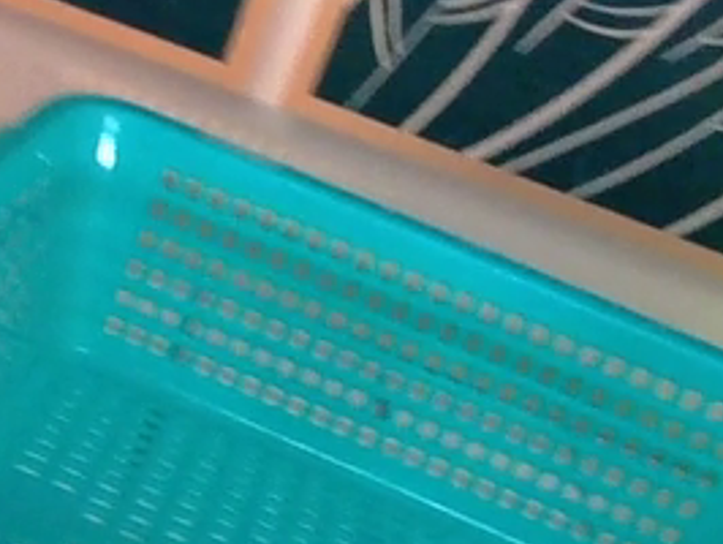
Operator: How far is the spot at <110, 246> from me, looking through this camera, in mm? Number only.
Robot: 436
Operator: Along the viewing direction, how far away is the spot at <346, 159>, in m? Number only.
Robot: 0.514
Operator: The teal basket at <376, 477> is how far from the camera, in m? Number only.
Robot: 0.459
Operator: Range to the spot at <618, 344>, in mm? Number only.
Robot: 437
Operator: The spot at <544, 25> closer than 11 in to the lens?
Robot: nope
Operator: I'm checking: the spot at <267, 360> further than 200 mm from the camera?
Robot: yep
